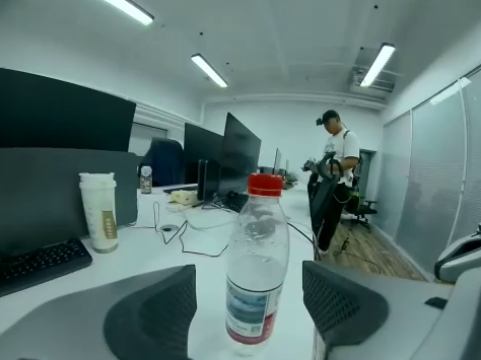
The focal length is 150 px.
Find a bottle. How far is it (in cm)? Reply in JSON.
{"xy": [256, 261], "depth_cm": 12.4}
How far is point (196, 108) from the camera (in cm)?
384.6
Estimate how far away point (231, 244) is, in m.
0.139
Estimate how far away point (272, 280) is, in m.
0.126
